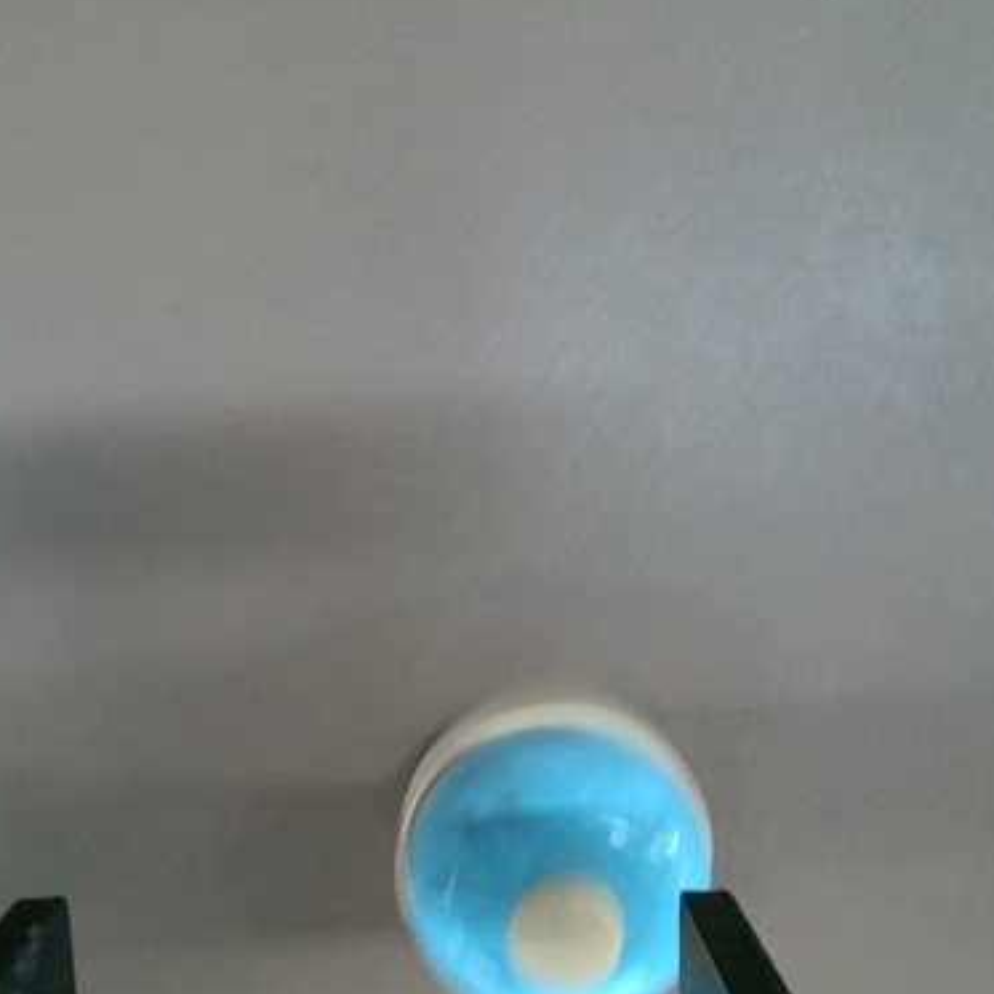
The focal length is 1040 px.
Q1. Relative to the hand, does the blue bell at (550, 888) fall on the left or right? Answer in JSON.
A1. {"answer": "right"}

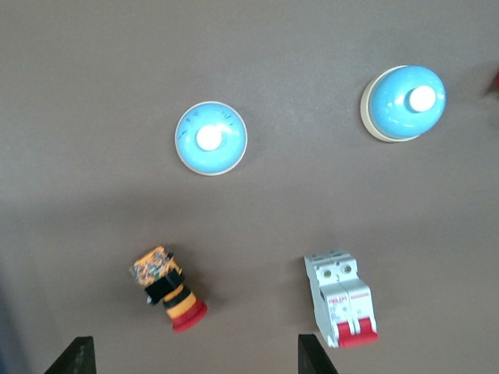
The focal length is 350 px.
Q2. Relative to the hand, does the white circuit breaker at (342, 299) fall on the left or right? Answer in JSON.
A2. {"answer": "right"}

